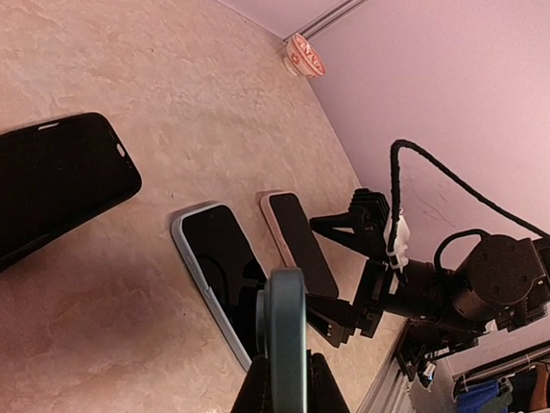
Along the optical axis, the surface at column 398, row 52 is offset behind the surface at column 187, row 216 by 0.480 metres.
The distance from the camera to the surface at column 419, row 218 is 0.765 metres.
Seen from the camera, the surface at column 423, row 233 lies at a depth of 0.763 metres.
